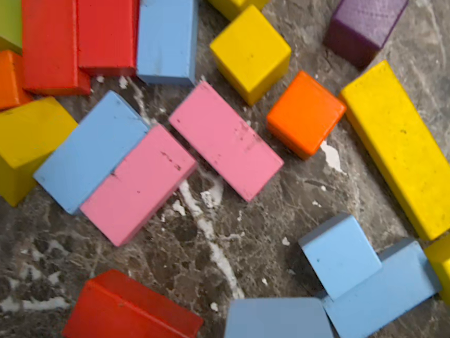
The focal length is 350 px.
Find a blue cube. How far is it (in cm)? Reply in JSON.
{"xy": [167, 10], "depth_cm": 18.5}
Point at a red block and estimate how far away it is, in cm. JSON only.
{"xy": [125, 324], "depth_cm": 17.1}
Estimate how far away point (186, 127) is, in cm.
18.5
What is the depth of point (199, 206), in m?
0.200
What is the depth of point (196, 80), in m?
0.200
